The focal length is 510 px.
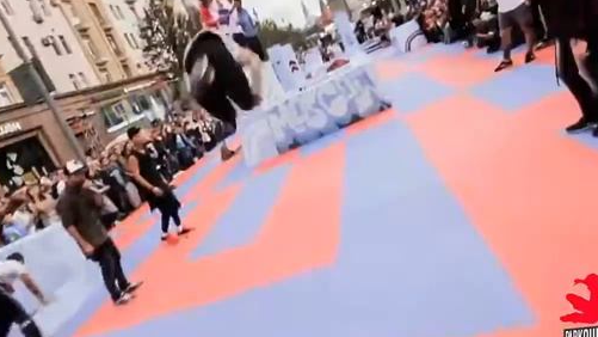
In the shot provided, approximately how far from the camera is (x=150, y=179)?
7.44 metres

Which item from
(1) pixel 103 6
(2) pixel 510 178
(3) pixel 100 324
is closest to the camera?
(2) pixel 510 178

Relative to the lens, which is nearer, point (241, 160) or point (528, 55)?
point (528, 55)

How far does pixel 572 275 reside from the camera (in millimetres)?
3083

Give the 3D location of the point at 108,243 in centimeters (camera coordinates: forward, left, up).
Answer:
(603, 230, -90)

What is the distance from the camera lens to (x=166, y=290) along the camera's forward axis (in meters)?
5.92

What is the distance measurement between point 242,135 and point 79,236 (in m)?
5.53

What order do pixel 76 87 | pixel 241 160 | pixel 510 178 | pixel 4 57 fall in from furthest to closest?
pixel 76 87 → pixel 4 57 → pixel 241 160 → pixel 510 178

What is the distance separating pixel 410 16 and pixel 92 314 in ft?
73.7

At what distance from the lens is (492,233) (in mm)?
3930

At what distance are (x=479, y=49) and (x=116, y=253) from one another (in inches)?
368

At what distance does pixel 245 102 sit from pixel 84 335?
161 inches

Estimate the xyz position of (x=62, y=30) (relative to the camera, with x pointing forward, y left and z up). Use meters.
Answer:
(30.39, 14.57, 8.49)

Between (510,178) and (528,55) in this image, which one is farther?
(528,55)

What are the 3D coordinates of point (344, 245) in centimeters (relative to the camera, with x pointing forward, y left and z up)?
(485, -42, -72)

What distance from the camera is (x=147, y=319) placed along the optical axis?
17.5 ft

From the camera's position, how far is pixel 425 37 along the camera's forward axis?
18.2 meters

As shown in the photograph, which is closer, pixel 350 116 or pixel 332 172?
pixel 332 172

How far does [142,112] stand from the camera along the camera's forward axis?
3464cm

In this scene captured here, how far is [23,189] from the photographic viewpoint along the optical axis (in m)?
11.4

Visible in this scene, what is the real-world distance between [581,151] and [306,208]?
122 inches

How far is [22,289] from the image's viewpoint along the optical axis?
6857mm

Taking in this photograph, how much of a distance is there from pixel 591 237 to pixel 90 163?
549 inches
